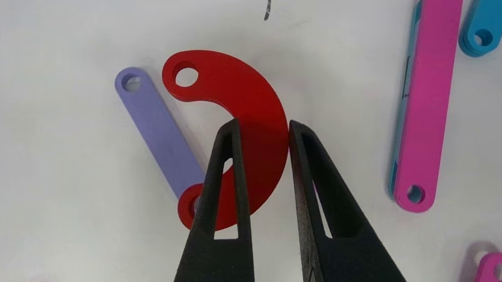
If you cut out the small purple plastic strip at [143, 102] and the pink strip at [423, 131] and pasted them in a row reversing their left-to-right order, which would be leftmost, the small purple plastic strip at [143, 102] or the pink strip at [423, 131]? the pink strip
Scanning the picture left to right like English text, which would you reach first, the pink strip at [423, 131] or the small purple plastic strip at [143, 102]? the small purple plastic strip
